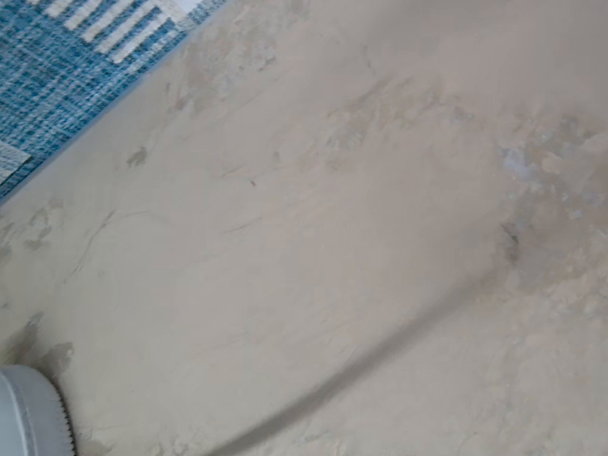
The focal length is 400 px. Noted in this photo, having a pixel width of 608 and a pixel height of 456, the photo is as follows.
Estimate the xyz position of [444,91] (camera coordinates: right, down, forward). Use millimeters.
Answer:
(86, -78, 240)

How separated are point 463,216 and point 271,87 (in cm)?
18.0

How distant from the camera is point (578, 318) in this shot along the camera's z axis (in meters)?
0.166

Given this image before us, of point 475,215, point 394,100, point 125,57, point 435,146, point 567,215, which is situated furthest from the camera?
point 125,57

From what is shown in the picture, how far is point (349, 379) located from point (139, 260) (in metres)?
0.201

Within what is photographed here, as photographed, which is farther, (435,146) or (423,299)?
(435,146)

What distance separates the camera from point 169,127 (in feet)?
1.234

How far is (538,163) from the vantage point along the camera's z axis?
19.6 centimetres

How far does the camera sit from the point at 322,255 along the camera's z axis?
257 mm

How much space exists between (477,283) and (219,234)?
18.7cm

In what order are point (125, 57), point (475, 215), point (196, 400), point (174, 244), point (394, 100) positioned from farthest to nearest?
point (125, 57) > point (174, 244) > point (196, 400) > point (394, 100) > point (475, 215)

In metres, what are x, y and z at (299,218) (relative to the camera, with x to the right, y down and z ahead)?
(0.000, -0.006, 0.275)

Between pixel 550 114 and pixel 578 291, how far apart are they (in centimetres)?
9.2

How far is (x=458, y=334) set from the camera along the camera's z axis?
0.196 m

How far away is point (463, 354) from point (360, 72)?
0.610 feet

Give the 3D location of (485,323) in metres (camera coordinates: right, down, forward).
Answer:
(0.092, 0.045, 0.190)

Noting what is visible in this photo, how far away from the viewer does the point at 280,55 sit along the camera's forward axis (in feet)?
1.075

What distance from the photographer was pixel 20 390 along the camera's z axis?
341 mm

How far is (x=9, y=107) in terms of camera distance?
0.465 meters

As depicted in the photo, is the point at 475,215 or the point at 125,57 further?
the point at 125,57

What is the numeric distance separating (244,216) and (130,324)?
4.71 inches

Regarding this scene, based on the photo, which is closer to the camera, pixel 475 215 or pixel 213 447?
pixel 475 215

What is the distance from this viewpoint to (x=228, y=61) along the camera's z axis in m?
0.359
